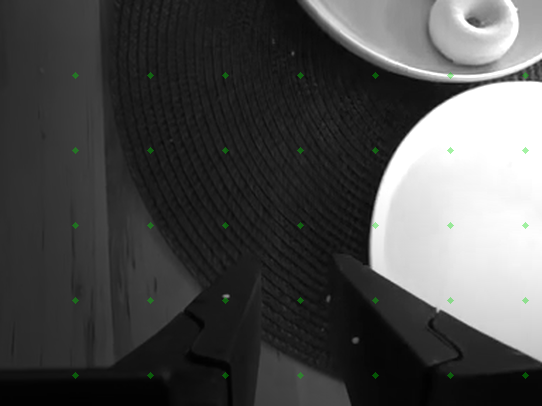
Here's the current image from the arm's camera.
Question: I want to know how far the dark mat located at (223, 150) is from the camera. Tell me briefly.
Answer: The depth is 24.3 cm.

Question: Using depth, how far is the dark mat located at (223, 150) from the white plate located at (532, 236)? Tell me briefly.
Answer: approx 18.1 cm

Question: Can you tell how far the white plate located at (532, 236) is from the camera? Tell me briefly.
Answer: It's about 26.2 cm away.

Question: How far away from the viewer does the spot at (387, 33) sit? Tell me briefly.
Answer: 26.2 cm, roughly.

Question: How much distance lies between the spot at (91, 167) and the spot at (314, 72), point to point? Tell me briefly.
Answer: Roughly 13.3 cm.

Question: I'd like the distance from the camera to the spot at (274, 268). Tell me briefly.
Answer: Looks like 23.7 cm.

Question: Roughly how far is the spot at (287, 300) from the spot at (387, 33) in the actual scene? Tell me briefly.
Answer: Around 16.1 cm, point to point.

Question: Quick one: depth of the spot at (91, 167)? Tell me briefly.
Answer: Maybe 23.2 cm.

